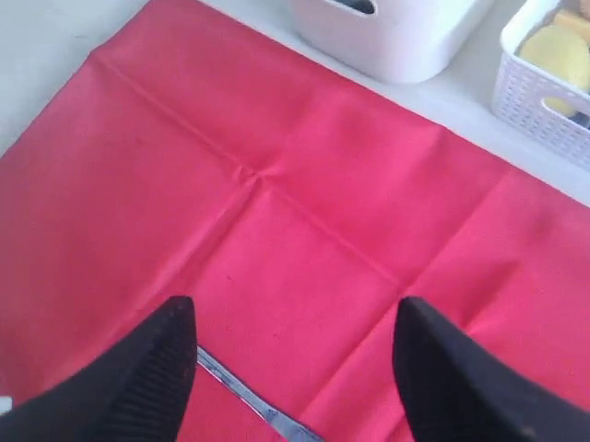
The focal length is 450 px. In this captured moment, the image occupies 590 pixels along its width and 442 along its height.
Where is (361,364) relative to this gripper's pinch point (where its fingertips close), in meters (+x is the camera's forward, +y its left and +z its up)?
(0.216, -0.049, -0.085)

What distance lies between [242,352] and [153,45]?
31.3cm

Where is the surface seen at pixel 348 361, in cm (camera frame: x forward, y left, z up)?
(33.8, -4.1, -11.8)

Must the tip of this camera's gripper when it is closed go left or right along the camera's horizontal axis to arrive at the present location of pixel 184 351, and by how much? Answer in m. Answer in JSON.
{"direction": "left", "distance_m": 0.027}

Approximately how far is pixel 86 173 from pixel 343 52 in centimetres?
26.3

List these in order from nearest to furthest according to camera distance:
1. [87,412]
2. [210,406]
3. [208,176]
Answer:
[87,412], [210,406], [208,176]

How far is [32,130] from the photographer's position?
45.6 centimetres

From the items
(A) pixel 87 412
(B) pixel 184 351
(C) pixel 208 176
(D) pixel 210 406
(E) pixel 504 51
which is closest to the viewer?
(A) pixel 87 412

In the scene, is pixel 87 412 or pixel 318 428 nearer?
pixel 87 412

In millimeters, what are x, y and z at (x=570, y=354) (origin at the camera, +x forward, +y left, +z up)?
(314, -190, -104)

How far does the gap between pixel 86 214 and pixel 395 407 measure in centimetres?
30.9

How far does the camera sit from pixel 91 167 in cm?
43.2

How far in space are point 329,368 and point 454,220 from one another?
0.148 metres

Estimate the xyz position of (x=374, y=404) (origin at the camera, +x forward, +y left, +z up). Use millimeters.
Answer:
(326, -58, -144)

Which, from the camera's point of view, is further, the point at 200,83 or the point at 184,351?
the point at 200,83

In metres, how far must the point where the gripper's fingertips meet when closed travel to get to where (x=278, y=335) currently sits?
0.243

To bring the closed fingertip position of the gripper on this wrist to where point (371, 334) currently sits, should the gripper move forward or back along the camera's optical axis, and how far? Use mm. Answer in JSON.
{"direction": "forward", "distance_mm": 221}

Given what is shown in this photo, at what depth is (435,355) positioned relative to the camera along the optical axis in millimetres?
91

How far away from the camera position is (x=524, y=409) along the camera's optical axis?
0.069 m

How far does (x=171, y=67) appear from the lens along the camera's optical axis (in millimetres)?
451

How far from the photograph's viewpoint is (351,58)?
405 millimetres

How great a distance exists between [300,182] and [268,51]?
14.0 cm

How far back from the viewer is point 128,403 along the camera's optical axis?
0.075 meters

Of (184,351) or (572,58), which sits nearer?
(184,351)

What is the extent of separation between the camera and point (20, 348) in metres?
0.389

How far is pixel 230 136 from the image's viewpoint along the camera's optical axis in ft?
1.366

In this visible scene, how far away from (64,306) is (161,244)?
3.83 inches
